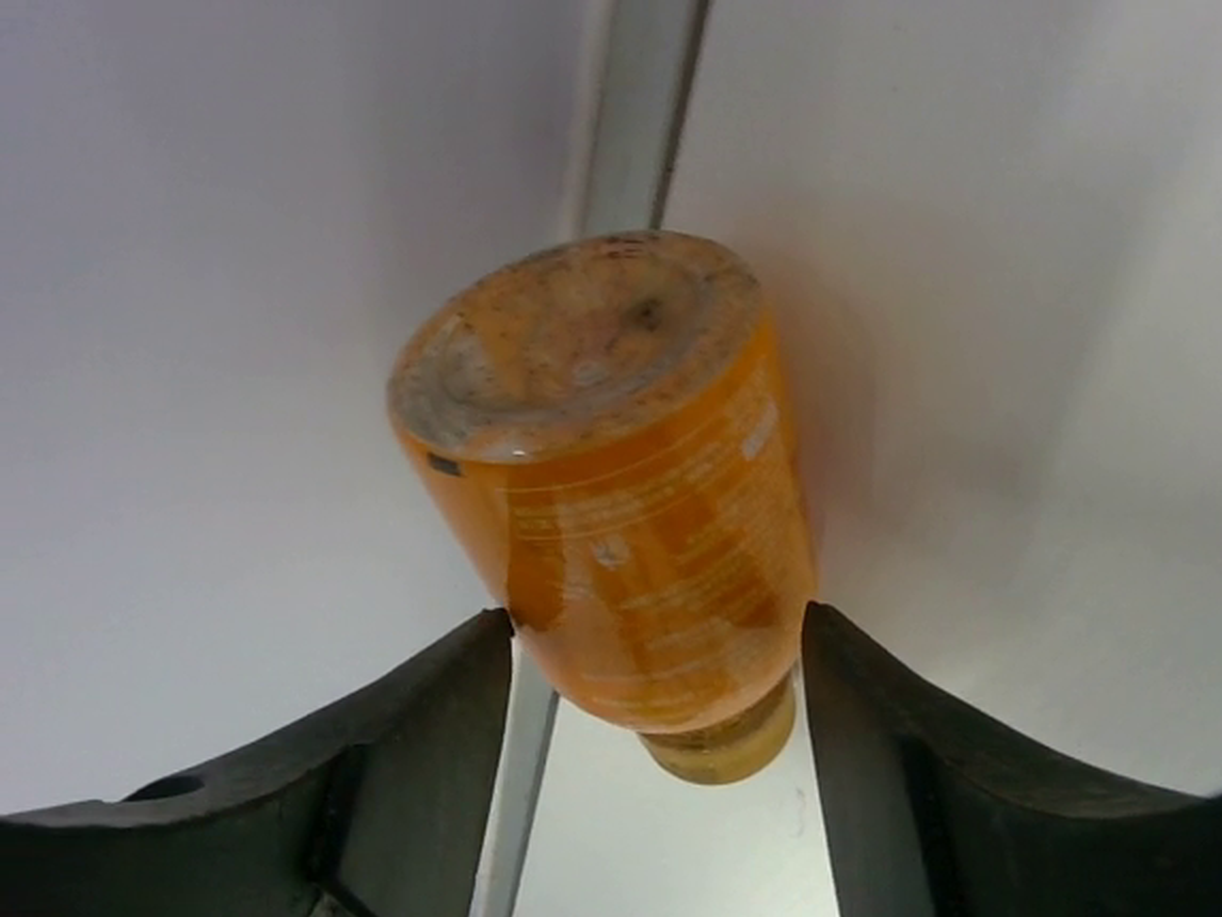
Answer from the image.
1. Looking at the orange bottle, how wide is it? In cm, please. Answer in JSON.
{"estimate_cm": 5.6}
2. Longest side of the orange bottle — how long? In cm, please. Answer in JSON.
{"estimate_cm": 11.4}
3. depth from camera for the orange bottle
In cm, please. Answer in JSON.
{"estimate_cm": 11.4}
